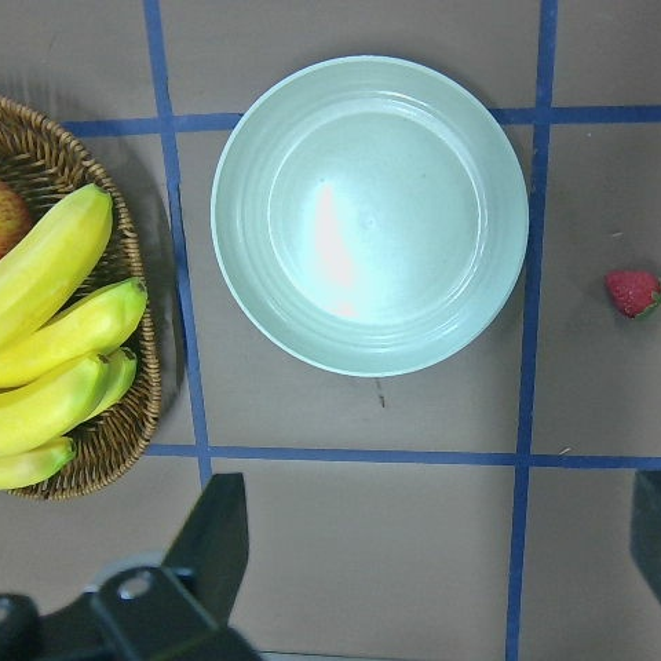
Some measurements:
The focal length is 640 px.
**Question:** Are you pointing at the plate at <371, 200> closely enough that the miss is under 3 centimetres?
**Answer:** nope

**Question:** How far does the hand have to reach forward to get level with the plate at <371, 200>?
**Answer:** 27.3 centimetres.

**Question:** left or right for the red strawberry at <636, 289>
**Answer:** Right.

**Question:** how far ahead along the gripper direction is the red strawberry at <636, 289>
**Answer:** Something like 24.8 centimetres.

